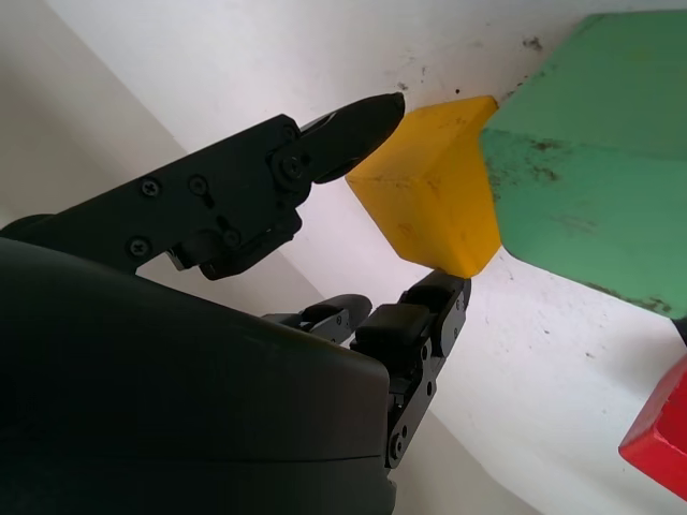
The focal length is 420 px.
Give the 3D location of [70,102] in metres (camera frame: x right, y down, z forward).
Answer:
(-0.416, -0.231, 0.616)

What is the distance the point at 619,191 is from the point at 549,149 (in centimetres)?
1.6

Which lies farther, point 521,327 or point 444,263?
point 521,327

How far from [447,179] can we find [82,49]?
0.67 metres

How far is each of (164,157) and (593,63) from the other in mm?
652

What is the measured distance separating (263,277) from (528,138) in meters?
0.68

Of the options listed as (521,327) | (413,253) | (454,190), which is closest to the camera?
(454,190)

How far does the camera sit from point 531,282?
0.23m

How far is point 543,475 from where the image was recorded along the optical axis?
0.56 metres

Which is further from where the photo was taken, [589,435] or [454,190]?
[589,435]

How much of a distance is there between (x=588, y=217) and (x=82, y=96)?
72.5 centimetres

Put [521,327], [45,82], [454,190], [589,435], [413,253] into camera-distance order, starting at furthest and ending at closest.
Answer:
[45,82] > [589,435] > [521,327] > [413,253] > [454,190]

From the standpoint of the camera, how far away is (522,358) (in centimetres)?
31.7

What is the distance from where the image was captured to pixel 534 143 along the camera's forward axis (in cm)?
9.0

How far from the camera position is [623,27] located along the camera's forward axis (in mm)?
101

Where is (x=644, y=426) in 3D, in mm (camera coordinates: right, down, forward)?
(115, 66, 164)

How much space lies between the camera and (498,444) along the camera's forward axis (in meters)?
0.62

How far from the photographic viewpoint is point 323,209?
0.40 m

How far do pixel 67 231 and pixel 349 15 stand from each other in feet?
0.50

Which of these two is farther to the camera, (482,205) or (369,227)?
(369,227)

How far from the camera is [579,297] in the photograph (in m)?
0.21

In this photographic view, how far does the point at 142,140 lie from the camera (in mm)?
633

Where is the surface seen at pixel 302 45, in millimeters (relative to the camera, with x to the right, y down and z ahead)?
(-26, -110, 216)
